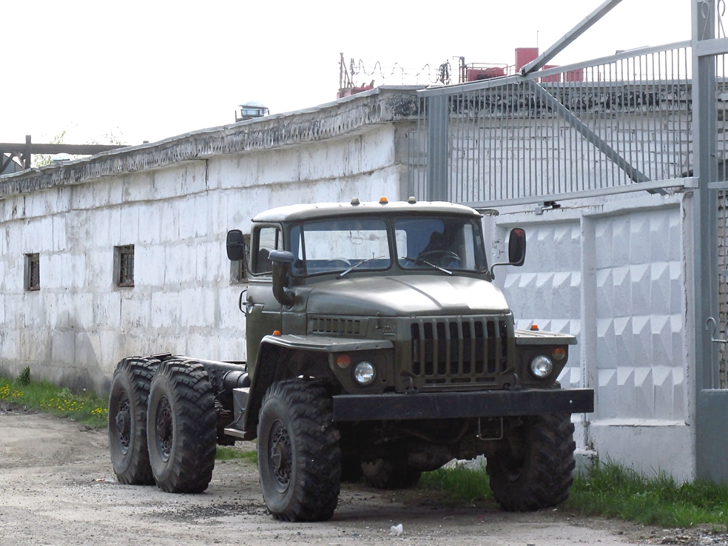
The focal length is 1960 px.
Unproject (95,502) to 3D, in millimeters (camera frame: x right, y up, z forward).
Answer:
(-2031, -1735, 14804)

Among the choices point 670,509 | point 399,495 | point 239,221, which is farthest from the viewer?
point 239,221

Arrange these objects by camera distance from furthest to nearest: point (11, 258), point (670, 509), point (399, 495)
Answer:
point (11, 258) → point (399, 495) → point (670, 509)

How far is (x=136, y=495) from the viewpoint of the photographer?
1572 centimetres

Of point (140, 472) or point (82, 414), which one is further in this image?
point (82, 414)

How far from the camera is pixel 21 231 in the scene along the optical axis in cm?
3388

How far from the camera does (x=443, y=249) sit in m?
14.4

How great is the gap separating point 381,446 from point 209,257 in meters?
11.1

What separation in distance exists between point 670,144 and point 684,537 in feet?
13.5

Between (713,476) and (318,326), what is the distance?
9.65 ft

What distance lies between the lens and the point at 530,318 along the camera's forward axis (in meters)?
17.1

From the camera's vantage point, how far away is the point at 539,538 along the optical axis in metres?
11.8

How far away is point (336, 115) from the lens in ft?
65.7

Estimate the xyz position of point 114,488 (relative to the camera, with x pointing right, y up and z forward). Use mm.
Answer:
(-2105, -1818, 16524)

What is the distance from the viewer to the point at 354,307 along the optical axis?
13.1 metres

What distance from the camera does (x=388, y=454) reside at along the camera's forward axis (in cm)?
1353

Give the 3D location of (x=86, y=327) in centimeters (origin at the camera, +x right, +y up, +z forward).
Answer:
(-415, -81, 2932)

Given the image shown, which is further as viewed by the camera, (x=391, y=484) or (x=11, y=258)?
(x=11, y=258)

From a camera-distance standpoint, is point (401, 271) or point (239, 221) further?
point (239, 221)

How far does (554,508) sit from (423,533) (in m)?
1.59

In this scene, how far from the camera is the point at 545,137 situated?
1697 cm

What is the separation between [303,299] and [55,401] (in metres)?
14.5

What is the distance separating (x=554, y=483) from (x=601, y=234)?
3.24 meters
